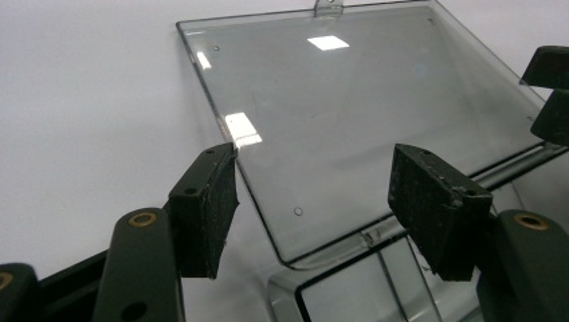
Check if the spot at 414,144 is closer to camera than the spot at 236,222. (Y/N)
N
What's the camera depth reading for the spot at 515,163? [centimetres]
13.7 cm
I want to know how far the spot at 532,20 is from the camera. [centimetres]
25.6 cm
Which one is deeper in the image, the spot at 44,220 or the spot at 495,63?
The spot at 495,63
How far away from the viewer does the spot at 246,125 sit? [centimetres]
14.5 cm
